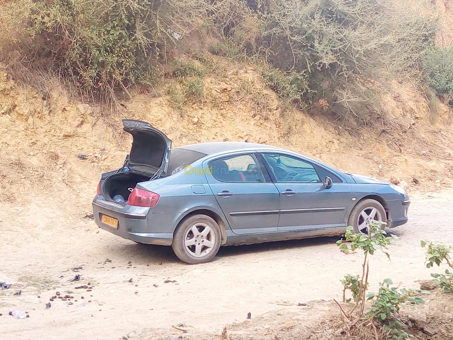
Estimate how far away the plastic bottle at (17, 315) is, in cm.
448.4
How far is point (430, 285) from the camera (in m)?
4.842
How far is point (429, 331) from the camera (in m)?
4.121
